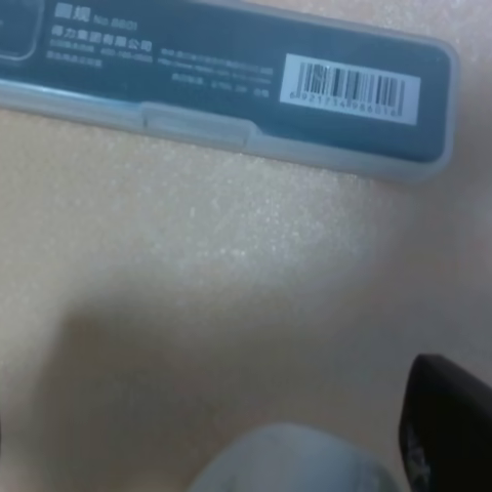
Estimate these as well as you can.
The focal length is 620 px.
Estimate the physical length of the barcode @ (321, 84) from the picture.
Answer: 0.030 meters
